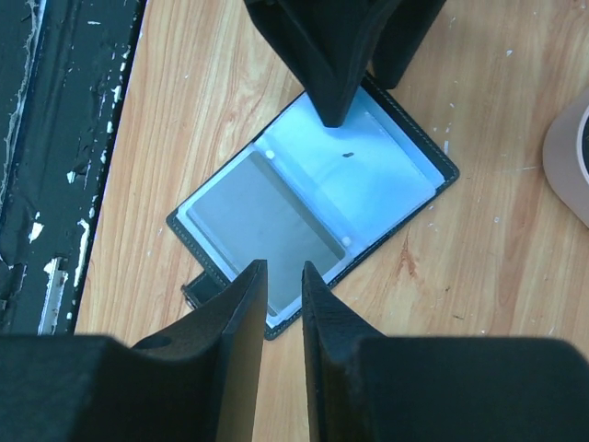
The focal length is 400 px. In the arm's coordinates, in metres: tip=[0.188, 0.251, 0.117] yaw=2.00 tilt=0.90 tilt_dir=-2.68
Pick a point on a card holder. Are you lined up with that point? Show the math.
Card holder: pixel (272, 207)
Spot straight below the gripper: (294, 255)
Gap right in the picture ≈ -0.013 m
Gap up in the picture ≈ 0.029 m
Picture right, in the arm's axes = (cos(yaw), sin(yaw)) = (cos(2.00), sin(2.00)) = (-0.416, 0.909)
Picture up, in the arm's axes = (-sin(yaw), cos(yaw)) = (-0.909, -0.416)
Move = gap right × picture right + gap up × picture up = -0.013 × (-0.416, 0.909) + 0.029 × (-0.909, -0.416) = (-0.021, -0.024) m
Goal = tip + move = (0.188, 0.251) + (-0.021, -0.024) = (0.167, 0.227) m
Length of the move = √((-0.021)² + (-0.024)²) = 0.032 m
Lined up (within 0.02 m)? 0.032 ≥ 0.02, so no
